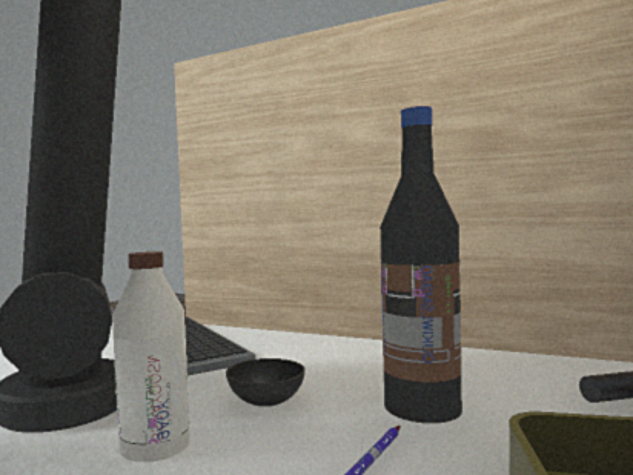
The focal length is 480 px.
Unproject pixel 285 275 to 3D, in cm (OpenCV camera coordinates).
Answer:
(-7.7, 8.9, 110.6)

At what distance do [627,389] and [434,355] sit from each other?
0.211 metres

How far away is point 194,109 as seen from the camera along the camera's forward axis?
1.177m

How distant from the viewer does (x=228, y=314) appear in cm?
117.2

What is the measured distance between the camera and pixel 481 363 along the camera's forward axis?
64.2cm

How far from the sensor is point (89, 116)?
47.3 cm

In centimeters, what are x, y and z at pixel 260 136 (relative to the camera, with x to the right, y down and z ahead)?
(-13.5, -23.7, 111.0)

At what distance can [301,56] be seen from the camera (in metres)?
1.060

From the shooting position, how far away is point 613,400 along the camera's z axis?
1.676 ft

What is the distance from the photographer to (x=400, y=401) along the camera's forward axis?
1.548ft

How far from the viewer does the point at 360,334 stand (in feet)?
3.429

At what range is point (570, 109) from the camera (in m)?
0.877

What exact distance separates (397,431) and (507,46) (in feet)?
2.480

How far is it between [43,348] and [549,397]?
0.519m

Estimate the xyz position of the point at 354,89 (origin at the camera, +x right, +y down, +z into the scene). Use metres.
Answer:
(0.075, -0.311, 1.020)
